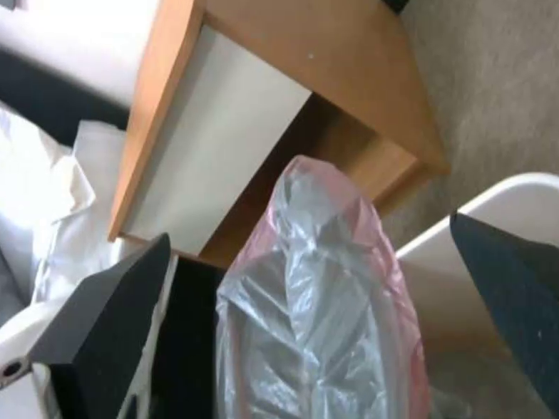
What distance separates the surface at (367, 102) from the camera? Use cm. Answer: 48.0 cm
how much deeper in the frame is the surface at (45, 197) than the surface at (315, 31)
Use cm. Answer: 21.5 cm
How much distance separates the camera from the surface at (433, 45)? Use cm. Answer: 63.8 cm
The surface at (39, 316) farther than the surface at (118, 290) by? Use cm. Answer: 40.0 cm
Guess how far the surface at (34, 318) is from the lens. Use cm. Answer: 48.9 cm
